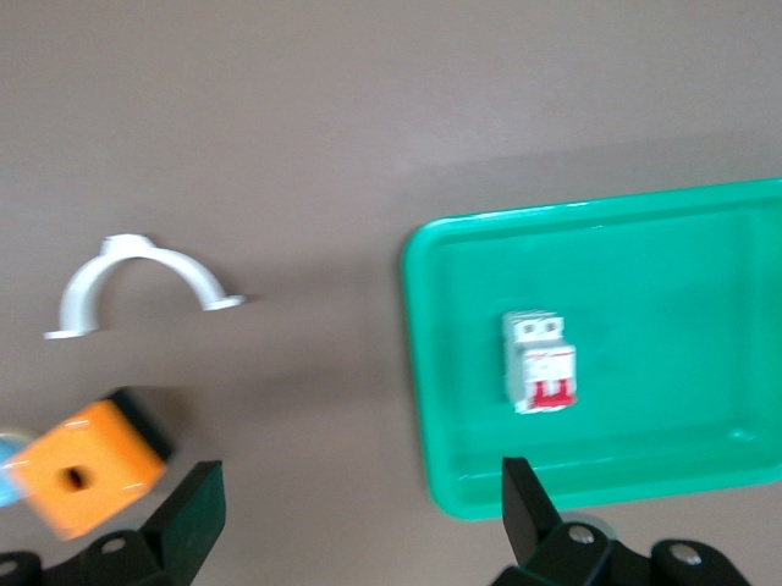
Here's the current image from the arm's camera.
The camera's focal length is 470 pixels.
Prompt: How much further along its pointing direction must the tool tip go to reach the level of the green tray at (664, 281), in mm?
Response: 242

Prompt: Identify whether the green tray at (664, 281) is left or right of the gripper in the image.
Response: right

